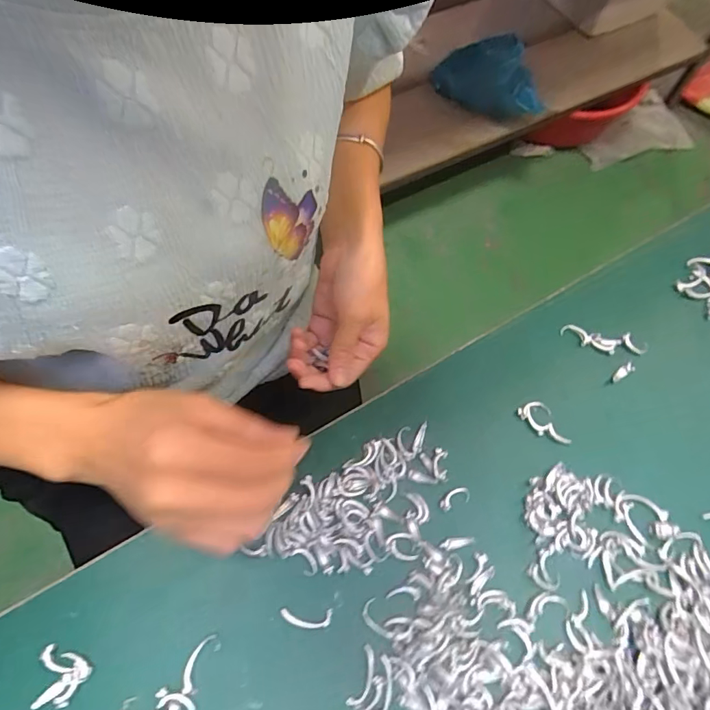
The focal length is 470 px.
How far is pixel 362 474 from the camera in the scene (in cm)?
30.5

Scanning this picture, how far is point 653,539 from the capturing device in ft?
0.990

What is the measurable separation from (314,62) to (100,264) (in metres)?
0.137

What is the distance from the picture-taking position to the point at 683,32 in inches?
50.32

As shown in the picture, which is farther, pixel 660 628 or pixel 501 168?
pixel 501 168

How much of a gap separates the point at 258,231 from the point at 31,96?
10.4cm

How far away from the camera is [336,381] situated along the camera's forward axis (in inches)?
13.66

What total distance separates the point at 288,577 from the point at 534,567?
15.2 cm

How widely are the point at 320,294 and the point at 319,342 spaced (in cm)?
3.9

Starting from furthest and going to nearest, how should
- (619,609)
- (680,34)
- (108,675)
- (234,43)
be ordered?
(680,34), (619,609), (108,675), (234,43)

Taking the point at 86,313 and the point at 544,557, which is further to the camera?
the point at 544,557

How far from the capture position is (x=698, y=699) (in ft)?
0.835

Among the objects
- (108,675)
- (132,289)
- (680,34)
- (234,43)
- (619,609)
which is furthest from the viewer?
(680,34)

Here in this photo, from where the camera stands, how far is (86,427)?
0.241 metres

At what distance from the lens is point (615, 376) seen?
13.82 inches

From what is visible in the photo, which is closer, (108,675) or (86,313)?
(86,313)

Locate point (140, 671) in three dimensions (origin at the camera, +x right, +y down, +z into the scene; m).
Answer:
(-0.118, 0.174, 0.257)

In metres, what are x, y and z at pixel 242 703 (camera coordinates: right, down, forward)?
(-0.061, 0.190, 0.254)

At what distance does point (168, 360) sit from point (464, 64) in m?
1.114

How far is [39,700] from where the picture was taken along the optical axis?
245 mm

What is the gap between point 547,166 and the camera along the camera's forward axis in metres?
1.378

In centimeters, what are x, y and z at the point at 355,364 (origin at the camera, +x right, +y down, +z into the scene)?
(0.0, 0.8, 35.5)

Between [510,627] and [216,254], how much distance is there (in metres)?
0.272
